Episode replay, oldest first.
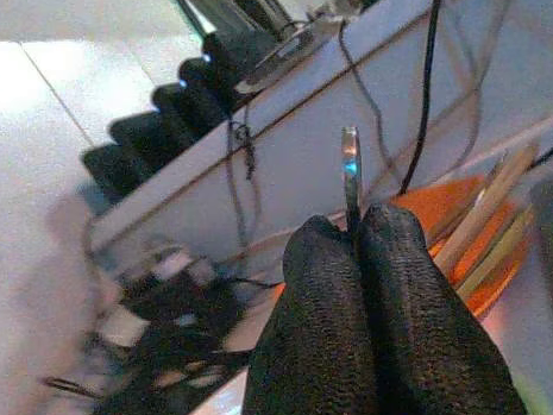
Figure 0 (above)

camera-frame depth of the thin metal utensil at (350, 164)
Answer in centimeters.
10.0

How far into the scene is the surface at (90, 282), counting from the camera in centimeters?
77.3

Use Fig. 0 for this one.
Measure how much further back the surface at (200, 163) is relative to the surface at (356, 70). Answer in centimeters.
12.3

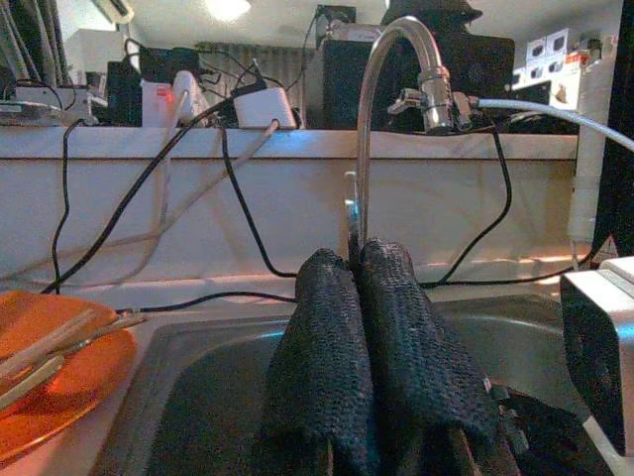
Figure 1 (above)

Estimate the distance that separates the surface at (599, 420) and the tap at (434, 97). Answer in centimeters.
26.5

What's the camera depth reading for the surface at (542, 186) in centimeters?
61.1

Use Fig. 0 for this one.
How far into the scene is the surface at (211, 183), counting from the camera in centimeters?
65.6

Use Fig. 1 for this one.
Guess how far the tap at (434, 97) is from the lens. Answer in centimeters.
32.8

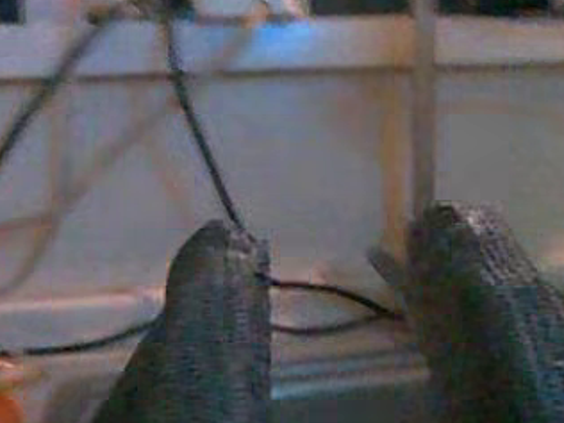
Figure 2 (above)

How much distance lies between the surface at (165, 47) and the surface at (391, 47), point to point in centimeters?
15.9

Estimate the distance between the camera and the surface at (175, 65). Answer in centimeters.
48.9

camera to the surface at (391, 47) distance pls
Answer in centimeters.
51.2

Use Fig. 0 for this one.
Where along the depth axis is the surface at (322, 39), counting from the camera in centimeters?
50.3

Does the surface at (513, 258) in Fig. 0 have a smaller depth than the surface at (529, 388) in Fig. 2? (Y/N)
N

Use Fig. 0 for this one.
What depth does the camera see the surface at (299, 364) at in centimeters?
6.1

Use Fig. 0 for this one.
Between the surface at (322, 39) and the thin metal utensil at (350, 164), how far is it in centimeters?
43.8

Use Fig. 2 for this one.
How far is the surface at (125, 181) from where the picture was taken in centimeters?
50.9

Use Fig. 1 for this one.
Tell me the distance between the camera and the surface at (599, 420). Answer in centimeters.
12.8

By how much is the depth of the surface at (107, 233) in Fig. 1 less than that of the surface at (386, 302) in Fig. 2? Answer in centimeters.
8.3

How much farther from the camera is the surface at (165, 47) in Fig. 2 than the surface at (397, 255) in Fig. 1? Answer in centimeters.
39.9

